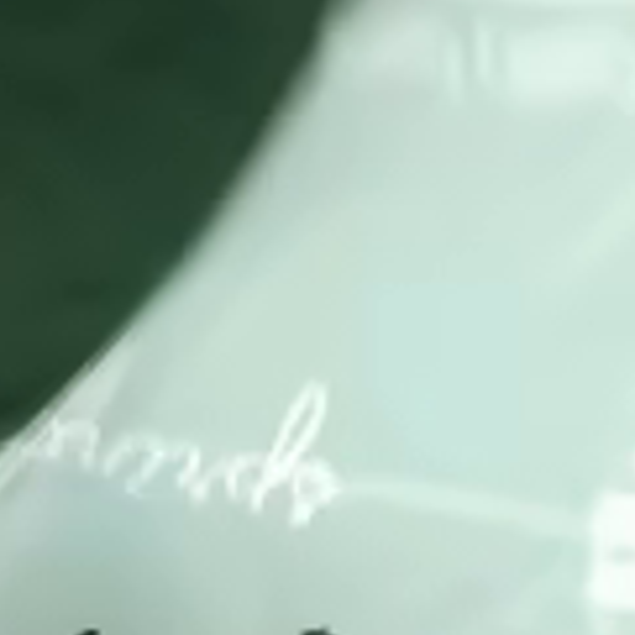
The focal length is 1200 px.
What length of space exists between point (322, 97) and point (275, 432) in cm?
9.5

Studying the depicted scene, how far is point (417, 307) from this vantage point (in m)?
0.30

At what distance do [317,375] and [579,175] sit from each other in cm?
8.4

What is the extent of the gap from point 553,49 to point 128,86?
0.308 ft

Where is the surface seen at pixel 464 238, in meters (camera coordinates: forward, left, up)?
(0.285, -0.033, 0.018)

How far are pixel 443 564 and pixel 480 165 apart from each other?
115 mm

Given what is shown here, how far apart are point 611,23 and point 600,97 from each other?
0.01 m

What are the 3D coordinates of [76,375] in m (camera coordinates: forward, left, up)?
(0.337, 0.068, -0.016)

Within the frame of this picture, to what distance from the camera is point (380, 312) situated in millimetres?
300

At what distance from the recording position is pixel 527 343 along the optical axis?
293 mm

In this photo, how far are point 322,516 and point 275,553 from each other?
0.86 inches

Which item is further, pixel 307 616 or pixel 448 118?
pixel 307 616

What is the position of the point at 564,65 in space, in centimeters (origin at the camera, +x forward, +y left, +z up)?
(26.0, -5.0, 5.1)

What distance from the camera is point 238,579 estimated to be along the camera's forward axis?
356mm

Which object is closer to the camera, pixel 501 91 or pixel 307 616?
pixel 501 91

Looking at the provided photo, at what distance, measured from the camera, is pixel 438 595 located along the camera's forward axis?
1.104 feet

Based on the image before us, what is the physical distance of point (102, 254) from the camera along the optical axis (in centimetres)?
30.9

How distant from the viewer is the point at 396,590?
34.0 cm

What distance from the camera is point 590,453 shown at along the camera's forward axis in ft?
0.99

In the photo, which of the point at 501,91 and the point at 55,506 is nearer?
the point at 501,91

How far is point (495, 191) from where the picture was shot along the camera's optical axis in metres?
0.28
